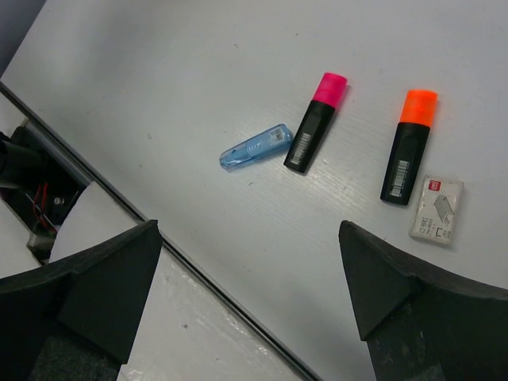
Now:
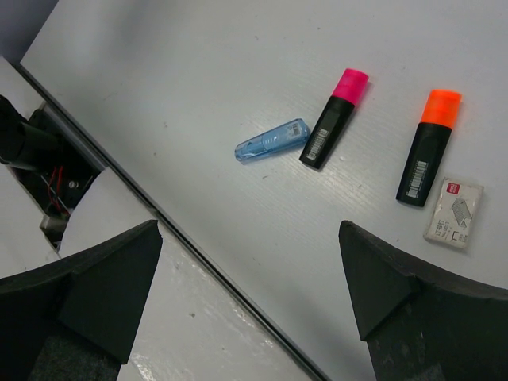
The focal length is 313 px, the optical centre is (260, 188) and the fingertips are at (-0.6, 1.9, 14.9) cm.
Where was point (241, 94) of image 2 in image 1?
[223, 102]
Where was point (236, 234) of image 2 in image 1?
[224, 242]
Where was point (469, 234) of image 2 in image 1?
[452, 230]
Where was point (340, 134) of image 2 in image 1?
[323, 137]
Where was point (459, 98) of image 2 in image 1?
[436, 96]
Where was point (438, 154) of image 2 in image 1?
[418, 153]
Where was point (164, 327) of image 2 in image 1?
[157, 340]
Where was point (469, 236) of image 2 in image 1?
[452, 232]
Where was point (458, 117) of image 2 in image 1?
[435, 115]
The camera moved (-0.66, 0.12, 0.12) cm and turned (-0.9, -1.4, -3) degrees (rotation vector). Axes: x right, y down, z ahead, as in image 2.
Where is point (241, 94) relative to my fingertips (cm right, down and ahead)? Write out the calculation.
Match in image 1: (223, 102)
Lens distortion: small
Corrected for the turn = (223, 102) rotated by (0.9, 1.4, 3) degrees = (235, 95)
Shift in x = 235 - 241 = -6 px, too small to triangulate
Estimated depth ≈ 37.3 cm
Right of the camera = (x - centre x) * depth / focal length = (241 - 260) * 37.3 / 313 = -2.3 cm
Down from the camera = (y - centre y) * depth / focal length = (94 - 188) * 37.3 / 313 = -11.2 cm
From the fingertips = (right, down, depth) - fingertips = (-2.3, -11.2, 37.3) - (-0.6, 1.9, 14.9) = (-1.7, -13.1, 22.4) cm
Is that point where the fingertips would close? no
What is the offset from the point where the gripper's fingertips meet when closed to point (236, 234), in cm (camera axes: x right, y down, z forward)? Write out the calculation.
Match in image 1: (224, 242)
Lens distortion: small
Corrected for the turn = (224, 242) rotated by (0.9, 1.4, 3) degrees = (229, 235)
Shift in x = 229 - 236 = -7 px, too small to triangulate
Estimated depth ≈ 34.0 cm
Right of the camera = (x - centre x) * depth / focal length = (236 - 260) * 34.0 / 313 = -2.6 cm
Down from the camera = (y - centre y) * depth / focal length = (234 - 188) * 34.0 / 313 = 5.0 cm
From the fingertips = (right, down, depth) - fingertips = (-2.6, 5.0, 34.0) - (-0.6, 1.9, 14.9) = (-2.0, 3.1, 19.1) cm
Is that point where the fingertips would close? no
